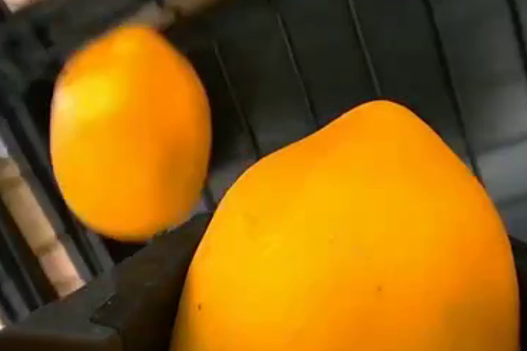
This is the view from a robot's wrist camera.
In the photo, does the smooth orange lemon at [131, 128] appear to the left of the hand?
yes
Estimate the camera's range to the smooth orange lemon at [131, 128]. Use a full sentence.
The estimated depth of the smooth orange lemon at [131, 128] from the camera is 157 mm.
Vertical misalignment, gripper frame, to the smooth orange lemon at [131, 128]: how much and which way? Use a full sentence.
In the end effector frame, the vertical misalignment between the approach axis and the smooth orange lemon at [131, 128] is 9 mm up.
